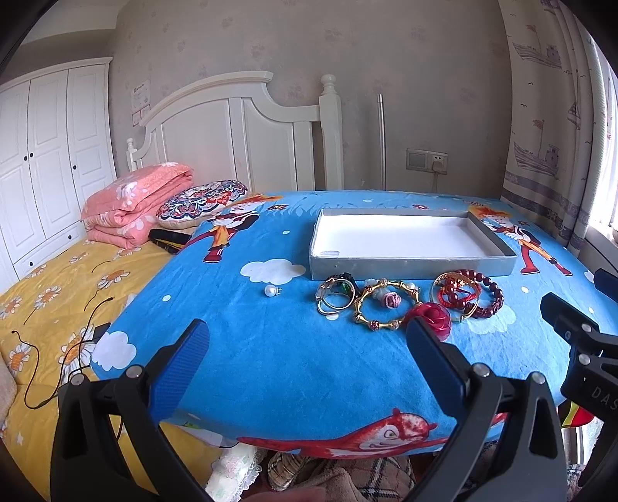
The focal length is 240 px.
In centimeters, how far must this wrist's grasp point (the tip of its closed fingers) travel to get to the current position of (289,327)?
10.8

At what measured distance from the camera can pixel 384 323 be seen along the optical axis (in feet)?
0.700

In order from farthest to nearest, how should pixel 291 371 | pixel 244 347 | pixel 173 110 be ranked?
1. pixel 173 110
2. pixel 244 347
3. pixel 291 371

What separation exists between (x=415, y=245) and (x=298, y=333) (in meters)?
0.234

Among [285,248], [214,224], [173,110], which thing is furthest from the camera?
[173,110]

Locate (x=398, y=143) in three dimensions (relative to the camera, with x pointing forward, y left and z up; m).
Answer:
(0.845, -0.366, 0.448)

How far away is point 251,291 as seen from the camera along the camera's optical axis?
0.934 feet

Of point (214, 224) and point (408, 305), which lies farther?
point (214, 224)

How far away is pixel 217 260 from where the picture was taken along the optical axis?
358 millimetres

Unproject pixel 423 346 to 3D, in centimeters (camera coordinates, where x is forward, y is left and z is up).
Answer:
(9.2, -5.1, -4.1)

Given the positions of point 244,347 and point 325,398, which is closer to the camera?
point 325,398

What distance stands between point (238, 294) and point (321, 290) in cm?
10.5

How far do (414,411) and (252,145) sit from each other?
1.125m

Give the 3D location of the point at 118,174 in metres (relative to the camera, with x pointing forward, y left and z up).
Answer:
(1.555, 1.708, 0.721)

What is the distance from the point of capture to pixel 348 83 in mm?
785

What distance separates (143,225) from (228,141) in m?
0.573

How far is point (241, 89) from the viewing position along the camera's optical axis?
879 millimetres

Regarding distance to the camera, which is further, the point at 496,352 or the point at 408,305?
the point at 408,305

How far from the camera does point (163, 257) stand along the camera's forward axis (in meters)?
0.758

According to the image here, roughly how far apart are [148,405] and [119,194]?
1.165 m

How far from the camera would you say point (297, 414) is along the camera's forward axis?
148 mm

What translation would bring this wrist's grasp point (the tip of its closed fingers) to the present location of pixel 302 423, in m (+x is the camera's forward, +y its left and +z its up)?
(0.011, 0.004, -0.088)

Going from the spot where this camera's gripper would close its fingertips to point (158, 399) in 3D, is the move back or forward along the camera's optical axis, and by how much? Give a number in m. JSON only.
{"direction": "back", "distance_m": 0.074}

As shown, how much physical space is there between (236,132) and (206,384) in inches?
43.84

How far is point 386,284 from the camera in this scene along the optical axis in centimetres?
24.7

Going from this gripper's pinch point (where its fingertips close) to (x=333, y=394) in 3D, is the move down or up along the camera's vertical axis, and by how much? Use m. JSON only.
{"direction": "down", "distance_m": 0.074}

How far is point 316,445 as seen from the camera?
0.439 ft
